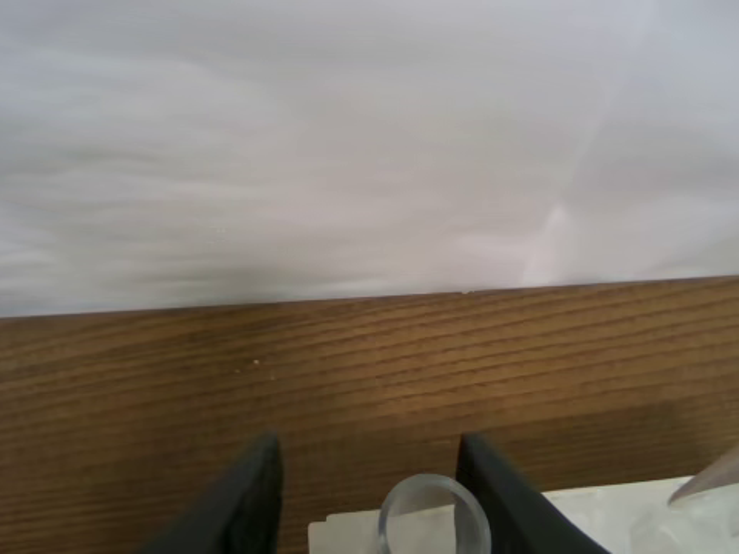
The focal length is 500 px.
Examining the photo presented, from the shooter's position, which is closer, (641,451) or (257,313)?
(641,451)

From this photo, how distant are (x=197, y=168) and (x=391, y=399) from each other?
0.135m

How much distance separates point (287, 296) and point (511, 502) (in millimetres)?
211

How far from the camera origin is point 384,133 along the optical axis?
0.683 ft

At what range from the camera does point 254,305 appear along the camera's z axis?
27.1 cm

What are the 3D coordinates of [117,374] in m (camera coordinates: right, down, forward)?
(-0.121, 0.047, 0.237)

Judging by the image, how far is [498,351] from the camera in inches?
10.21

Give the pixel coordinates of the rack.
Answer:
(607, 520)

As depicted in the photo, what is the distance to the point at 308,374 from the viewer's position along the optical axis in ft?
0.797

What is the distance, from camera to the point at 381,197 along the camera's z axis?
9.16 inches

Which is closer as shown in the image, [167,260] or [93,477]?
[93,477]

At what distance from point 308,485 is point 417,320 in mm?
104

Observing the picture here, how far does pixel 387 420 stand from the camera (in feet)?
0.748

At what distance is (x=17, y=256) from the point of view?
0.750 ft

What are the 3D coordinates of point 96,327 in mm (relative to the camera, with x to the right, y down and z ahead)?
(-141, 26, 255)

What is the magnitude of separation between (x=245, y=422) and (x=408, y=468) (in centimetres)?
7.5

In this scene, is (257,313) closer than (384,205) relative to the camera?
No

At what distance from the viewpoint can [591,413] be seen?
0.778 feet
